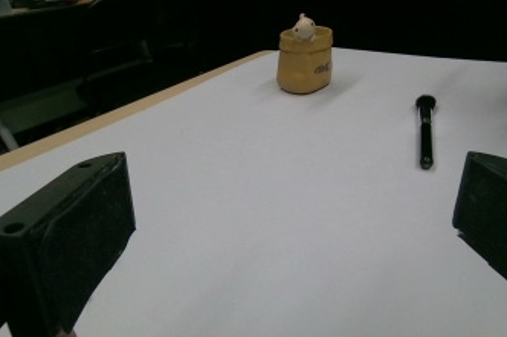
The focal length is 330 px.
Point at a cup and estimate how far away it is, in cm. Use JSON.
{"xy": [306, 58], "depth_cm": 45.2}
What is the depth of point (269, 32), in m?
1.52
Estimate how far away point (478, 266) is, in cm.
21.4
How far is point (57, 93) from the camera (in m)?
1.48
